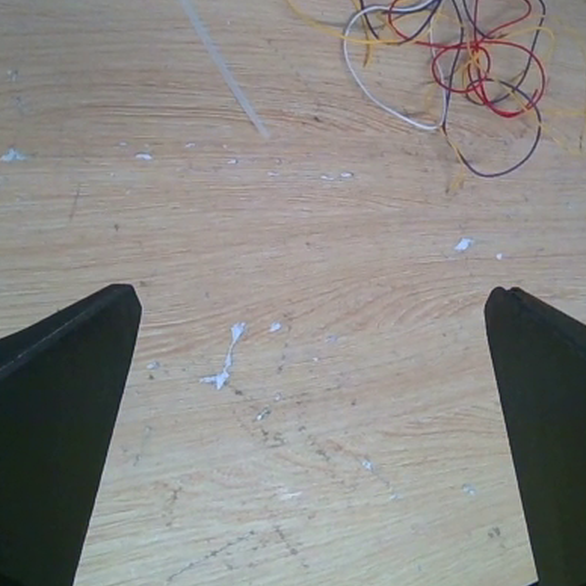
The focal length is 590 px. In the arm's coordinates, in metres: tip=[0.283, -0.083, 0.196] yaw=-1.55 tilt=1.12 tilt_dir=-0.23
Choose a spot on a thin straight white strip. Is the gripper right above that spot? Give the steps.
Thin straight white strip: pixel (218, 58)
Where the gripper would land: (133, 323)
Gap right in the image ~ 0.040 m
Gap up in the image ~ 0.159 m
Image right, in the arm's axes = (cos(yaw), sin(yaw)) = (cos(-1.55), sin(-1.55)) = (0.021, -1.000)
Image up, in the arm's axes = (-sin(yaw), cos(yaw)) = (1.000, 0.021)
Move = gap right * image right + gap up * image up = 0.040 * (0.021, -1.000) + 0.159 * (1.000, 0.021) = (0.160, -0.037) m
Target = tip + move = (0.283, -0.083) + (0.160, -0.037) = (0.443, -0.120) m
Distance to move = sqrt(0.160**2 + (-0.037)**2) = 0.164 m
Lined up (within 0.02 m)? 0.164 >= 0.02, so no
